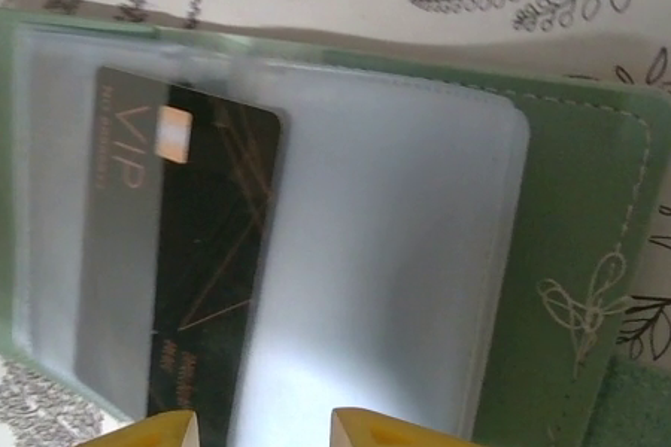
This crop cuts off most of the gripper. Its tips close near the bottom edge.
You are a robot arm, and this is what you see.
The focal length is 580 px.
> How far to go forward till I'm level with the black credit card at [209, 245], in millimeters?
42 mm
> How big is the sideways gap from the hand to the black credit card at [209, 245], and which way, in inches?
left by 0.4 in
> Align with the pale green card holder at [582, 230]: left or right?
right
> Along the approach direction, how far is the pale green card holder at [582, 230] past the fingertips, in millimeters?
12 mm
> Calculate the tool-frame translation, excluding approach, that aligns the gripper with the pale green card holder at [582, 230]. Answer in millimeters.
right by 50 mm, up by 31 mm
